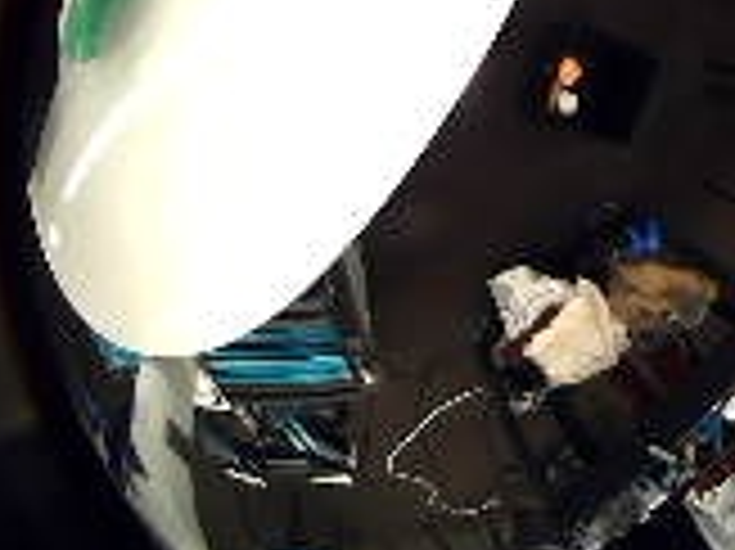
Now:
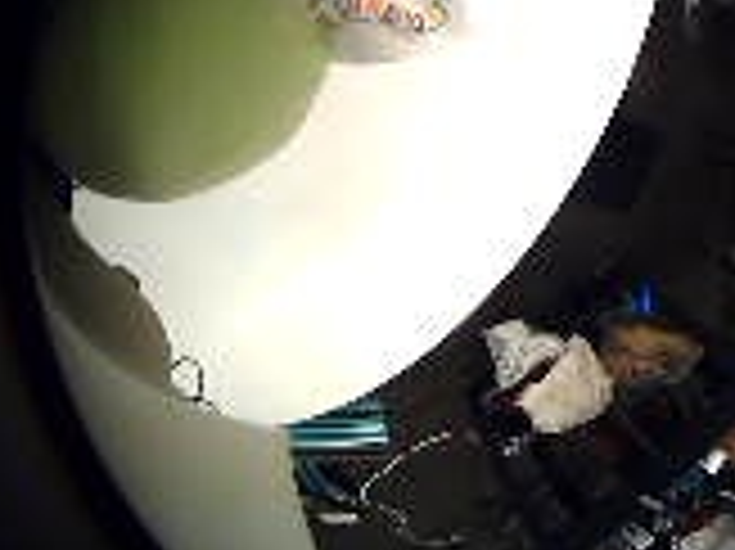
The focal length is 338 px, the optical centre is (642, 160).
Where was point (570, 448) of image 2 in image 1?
[590, 405]
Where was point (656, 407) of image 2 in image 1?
[673, 357]
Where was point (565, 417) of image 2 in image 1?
[576, 365]
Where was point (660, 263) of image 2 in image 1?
[670, 203]
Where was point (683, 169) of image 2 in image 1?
[686, 101]
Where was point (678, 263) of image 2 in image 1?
[689, 203]
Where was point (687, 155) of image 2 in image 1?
[689, 86]
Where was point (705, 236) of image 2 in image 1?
[716, 174]
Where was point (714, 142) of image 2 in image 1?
[718, 72]
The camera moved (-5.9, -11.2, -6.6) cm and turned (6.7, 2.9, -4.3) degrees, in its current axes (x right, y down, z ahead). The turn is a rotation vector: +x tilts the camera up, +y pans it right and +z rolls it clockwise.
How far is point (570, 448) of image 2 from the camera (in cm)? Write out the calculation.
Match in image 1: (590, 405)
Lens distortion: too large to triangulate
Depth by eye ≈ 121.7 cm
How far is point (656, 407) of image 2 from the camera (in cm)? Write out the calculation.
Match in image 1: (673, 357)
Lens distortion: too large to triangulate
Depth by eye ≈ 144.5 cm
